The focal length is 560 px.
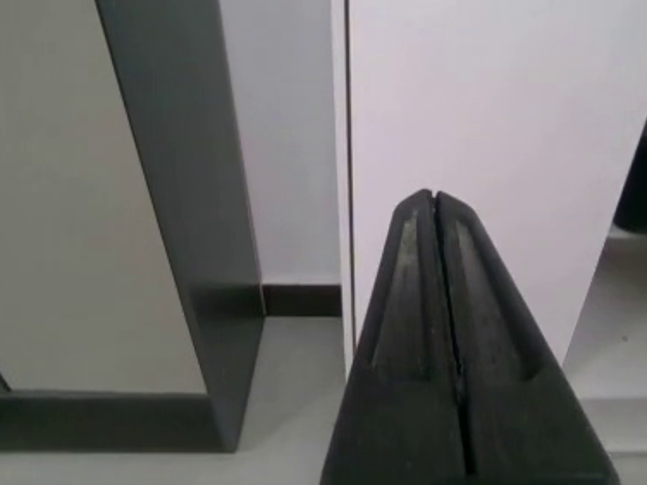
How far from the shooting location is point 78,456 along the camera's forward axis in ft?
2.629

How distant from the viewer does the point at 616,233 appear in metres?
0.569

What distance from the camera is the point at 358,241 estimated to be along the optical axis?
20.76 inches

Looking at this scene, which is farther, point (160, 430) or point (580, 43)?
point (160, 430)

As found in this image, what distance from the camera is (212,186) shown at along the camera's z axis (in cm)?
65.3

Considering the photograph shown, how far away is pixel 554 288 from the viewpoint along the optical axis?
1.787ft

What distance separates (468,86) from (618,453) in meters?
0.587

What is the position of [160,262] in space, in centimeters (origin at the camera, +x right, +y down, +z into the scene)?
(-15.1, 1.9, 56.0)

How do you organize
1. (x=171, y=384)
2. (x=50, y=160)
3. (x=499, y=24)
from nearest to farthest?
(x=499, y=24) → (x=50, y=160) → (x=171, y=384)

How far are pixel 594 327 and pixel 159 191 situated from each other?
55.8 centimetres

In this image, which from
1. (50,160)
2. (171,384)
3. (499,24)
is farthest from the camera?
(171,384)

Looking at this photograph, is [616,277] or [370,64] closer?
[370,64]

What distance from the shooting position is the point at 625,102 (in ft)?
1.370

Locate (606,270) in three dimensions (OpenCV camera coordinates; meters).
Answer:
(0.402, 0.041, 0.781)

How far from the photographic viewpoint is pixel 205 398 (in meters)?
0.699

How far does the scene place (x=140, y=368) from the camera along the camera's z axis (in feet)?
2.191

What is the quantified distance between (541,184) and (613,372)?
341 mm

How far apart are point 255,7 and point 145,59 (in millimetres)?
239

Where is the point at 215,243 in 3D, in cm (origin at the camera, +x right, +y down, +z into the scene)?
(-12.2, 0.1, 67.6)

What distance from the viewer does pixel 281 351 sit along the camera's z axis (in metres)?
0.910

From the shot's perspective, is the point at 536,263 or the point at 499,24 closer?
the point at 499,24

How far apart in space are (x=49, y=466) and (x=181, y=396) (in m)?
0.240

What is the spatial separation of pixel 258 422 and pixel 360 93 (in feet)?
1.803
